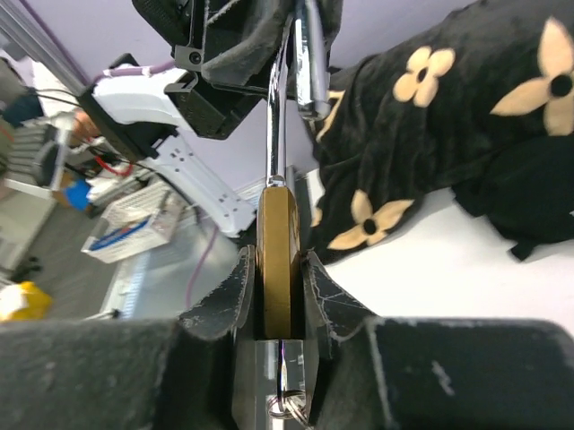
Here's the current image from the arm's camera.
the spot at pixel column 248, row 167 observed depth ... 93.6 cm
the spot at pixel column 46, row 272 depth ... 331.5 cm
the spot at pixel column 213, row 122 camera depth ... 30.0 cm
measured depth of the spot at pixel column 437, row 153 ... 57.3 cm
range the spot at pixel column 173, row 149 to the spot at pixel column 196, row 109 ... 24.1 cm
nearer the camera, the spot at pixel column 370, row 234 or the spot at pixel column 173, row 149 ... the spot at pixel column 173, row 149
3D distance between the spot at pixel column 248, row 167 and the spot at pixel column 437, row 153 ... 50.4 cm
